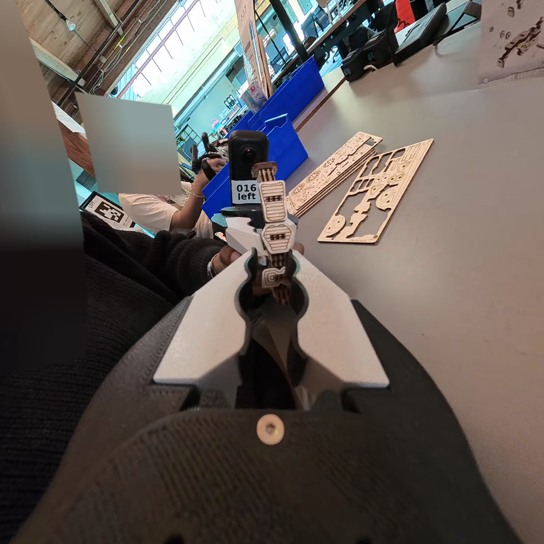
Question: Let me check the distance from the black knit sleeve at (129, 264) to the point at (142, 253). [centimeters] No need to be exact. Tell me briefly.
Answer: That's roughly 6 cm.

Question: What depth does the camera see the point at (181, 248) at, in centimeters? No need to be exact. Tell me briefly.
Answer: Close to 41 cm.

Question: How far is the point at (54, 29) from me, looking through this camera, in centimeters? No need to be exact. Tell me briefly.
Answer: I'd estimate 348 cm.

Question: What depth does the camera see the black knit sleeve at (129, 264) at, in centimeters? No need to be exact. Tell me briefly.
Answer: Maybe 34 cm.

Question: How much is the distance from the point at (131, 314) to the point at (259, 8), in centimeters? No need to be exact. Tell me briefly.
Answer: Best guess: 667 cm.

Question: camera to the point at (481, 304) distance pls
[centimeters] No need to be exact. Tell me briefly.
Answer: It's about 15 cm away.

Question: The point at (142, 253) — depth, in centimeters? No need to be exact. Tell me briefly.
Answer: About 39 cm.

